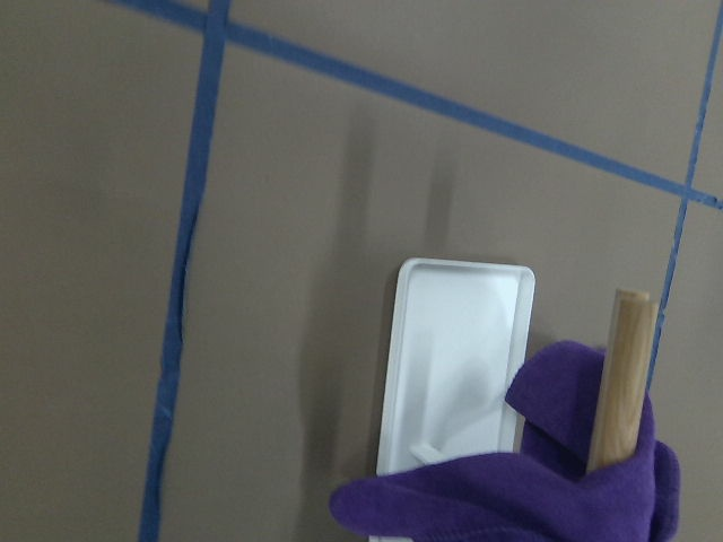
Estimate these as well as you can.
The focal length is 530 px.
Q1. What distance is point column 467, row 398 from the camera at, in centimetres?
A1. 35.8

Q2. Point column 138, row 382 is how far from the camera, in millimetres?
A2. 251

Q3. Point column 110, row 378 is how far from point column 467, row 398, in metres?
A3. 0.223

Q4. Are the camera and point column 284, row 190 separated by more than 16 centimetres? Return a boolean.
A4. True

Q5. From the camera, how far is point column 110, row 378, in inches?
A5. 9.6

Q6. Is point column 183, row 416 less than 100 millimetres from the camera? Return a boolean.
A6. False

